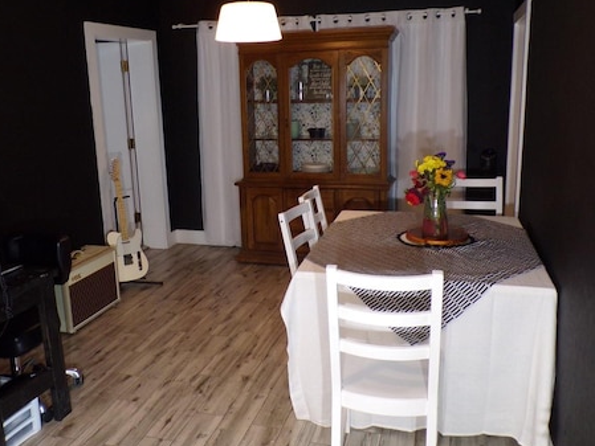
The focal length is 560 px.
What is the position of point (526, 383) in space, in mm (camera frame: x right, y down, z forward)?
(929, 648, 2359)

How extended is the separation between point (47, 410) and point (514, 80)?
12.5ft

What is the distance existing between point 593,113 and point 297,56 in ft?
10.0

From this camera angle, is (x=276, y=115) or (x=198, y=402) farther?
(x=276, y=115)

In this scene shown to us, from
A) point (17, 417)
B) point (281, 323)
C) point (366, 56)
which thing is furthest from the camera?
point (366, 56)

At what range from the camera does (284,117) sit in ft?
15.6

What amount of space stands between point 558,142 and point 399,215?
4.01 ft

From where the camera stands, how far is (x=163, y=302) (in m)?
4.19

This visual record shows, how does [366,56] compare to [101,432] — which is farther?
[366,56]

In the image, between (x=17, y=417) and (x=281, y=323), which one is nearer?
(x=17, y=417)

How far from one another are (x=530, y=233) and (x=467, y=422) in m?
1.22

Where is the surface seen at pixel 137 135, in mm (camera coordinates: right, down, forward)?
(-1525, -832, 5285)

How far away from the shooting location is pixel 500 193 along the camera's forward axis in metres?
3.76

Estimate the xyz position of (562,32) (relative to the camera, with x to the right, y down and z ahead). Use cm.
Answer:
(113, -81, 241)

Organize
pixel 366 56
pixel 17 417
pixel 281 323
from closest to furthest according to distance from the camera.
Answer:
pixel 17 417, pixel 281 323, pixel 366 56

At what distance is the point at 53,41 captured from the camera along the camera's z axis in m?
3.85

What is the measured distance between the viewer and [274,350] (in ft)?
11.2

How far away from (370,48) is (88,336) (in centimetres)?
295

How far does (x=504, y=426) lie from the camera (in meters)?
2.44

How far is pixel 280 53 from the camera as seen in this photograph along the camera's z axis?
4590 millimetres

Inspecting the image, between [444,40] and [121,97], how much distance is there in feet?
9.53

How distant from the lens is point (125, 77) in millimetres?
5106

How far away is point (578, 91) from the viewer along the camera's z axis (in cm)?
207
